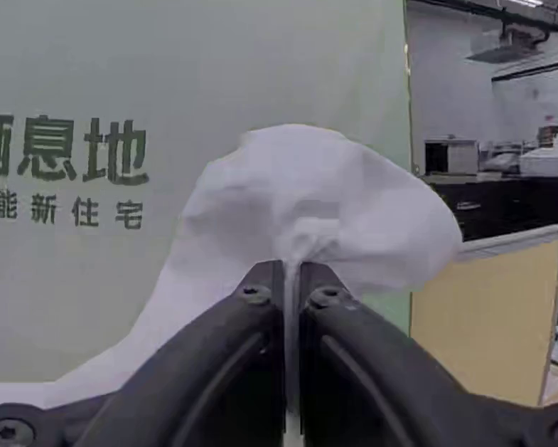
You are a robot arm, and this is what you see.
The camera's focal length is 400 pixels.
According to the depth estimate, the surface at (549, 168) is 246.6 cm from the camera.
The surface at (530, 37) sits 529.0 cm from the camera.
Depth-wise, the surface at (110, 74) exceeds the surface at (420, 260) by 38.3 cm.
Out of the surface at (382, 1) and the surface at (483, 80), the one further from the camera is the surface at (483, 80).
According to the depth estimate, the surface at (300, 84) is 59.1 cm from the camera.
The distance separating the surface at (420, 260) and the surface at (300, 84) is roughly 49.5 cm.
